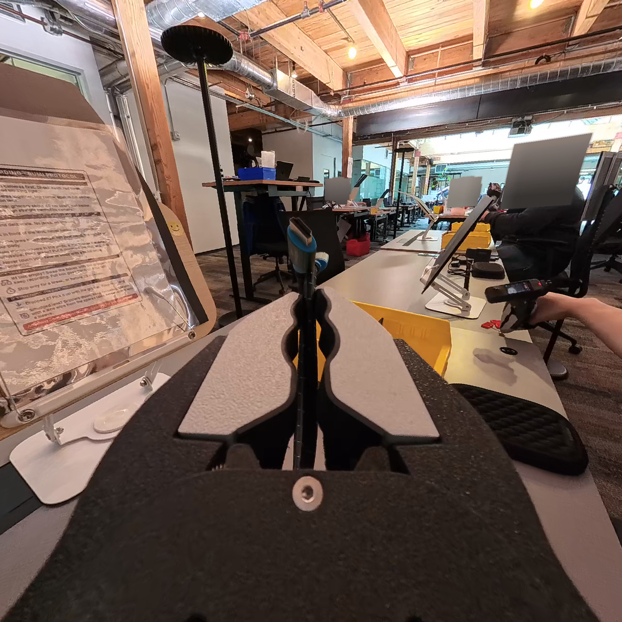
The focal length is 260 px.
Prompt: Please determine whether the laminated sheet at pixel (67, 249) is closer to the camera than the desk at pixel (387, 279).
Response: yes

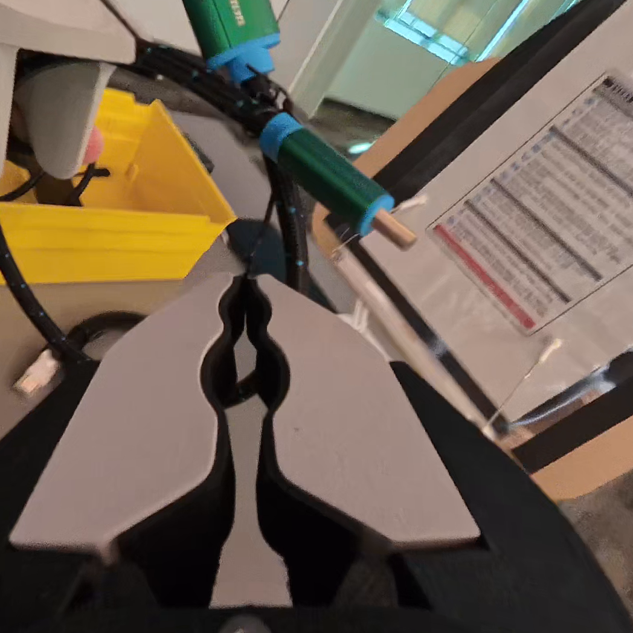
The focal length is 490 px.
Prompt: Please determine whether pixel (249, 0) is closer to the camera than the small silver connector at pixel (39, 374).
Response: yes

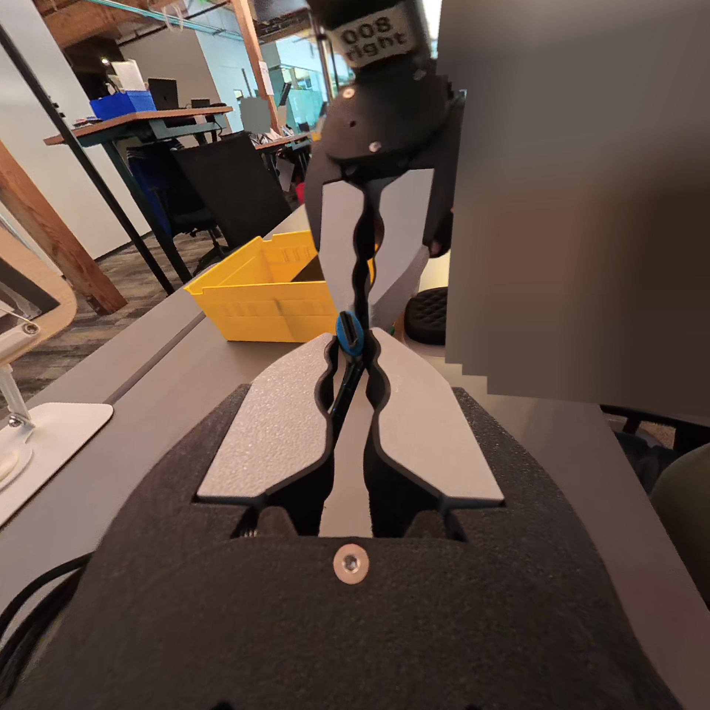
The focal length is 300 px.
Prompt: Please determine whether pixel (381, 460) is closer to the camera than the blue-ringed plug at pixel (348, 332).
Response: yes

